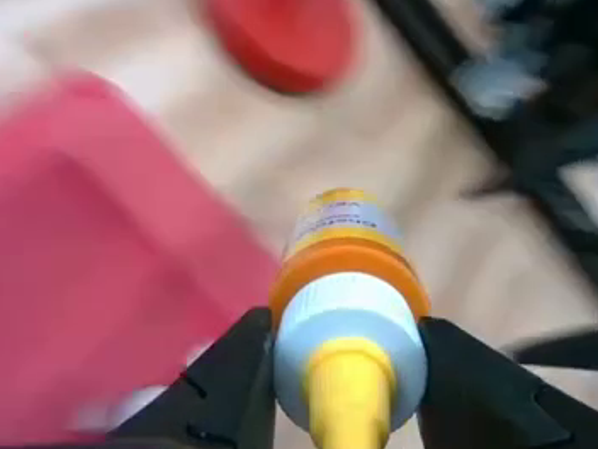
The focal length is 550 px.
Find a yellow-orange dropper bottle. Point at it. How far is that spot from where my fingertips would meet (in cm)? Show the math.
Where the fingertips would meet: pixel (351, 336), depth ≈ 11.0 cm
Yellow-orange dropper bottle: pixel (347, 296), depth ≈ 9.0 cm
Forward = object depth - fingertip depth = 9.0 - 11.0 = -2.0 cm
Right of the fingertips ≈ -0.2 cm
Down from the fingertips ≈ -1.0 cm
Distance = sqrt(forward^2 + right^2 + down^2) = sqrt((-2.0)^2 + (-0.2)^2 + (-1.0)^2) = 2.2 cm
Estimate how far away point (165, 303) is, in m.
0.337
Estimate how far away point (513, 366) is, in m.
0.082
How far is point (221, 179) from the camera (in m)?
0.392
